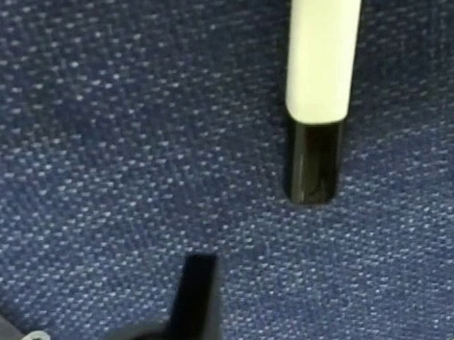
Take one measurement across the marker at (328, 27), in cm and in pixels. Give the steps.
Actual size ~ 1.9 cm
Edges: (289, 24), (357, 30)
Size in the image = sqrt((357 - 289)**2 + (30 - 24)**2) = 68 px
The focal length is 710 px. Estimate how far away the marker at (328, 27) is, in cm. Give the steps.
Depth = focal length * actual size / size in the image = 710 * 1.9 / 68 = 19.8 cm
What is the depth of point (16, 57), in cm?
19.8
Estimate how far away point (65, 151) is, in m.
0.224
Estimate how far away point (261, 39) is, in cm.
20.9
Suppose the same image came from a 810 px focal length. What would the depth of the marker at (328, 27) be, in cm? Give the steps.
Depth = focal length * actual size / size in the image = 810 * 1.9 / 68 = 22.6 cm
